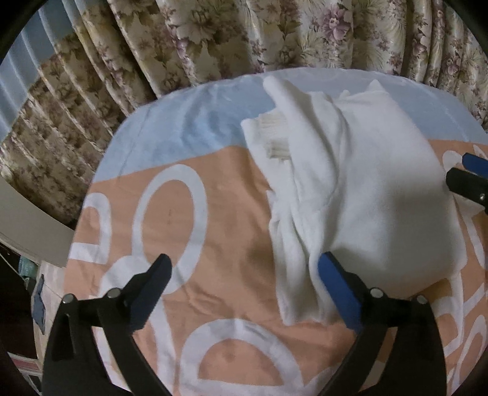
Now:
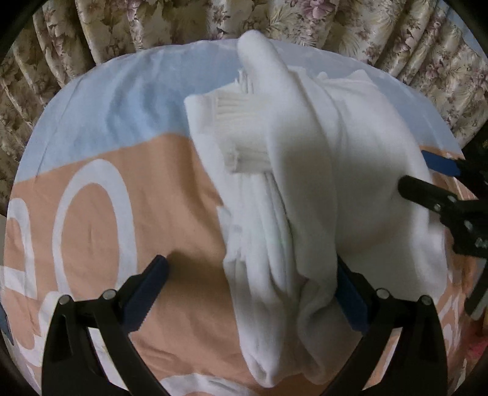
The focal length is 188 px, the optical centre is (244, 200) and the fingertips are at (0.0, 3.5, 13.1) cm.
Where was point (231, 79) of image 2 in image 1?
[274, 106]
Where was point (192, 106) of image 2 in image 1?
[247, 126]
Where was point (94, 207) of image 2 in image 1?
[175, 194]
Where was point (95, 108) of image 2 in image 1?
[169, 129]
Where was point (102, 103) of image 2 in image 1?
[175, 126]
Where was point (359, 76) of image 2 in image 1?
[373, 87]
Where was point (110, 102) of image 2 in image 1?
[182, 125]
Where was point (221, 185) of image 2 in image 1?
[269, 175]
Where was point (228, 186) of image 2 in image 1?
[273, 175]
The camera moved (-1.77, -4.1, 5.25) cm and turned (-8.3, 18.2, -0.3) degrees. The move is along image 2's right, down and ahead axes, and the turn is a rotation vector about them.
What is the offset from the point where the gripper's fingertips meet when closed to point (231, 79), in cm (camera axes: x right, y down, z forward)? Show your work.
Same point in image 1: (274, 106)
Lens distortion: too large to triangulate
Depth ≈ 18.5 cm
Right of the camera ≈ -1.5 cm
Down from the camera ≈ -14.0 cm
Offset = (right, down, depth) − fingertips = (-1.5, -14.0, 18.5) − (0.0, 3.5, 13.1) = (-1.5, -17.5, 5.4) cm
Would closing now pinch that exact spot? no
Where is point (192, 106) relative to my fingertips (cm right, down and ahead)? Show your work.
Same point in image 1: (247, 126)
Lens distortion: too large to triangulate
Depth ≈ 14.4 cm
Right of the camera ≈ -4.5 cm
Down from the camera ≈ -8.2 cm
Offset = (right, down, depth) − fingertips = (-4.5, -8.2, 14.4) − (0.0, 3.5, 13.1) = (-4.5, -11.7, 1.3) cm
Would closing now pinch that exact spot? no
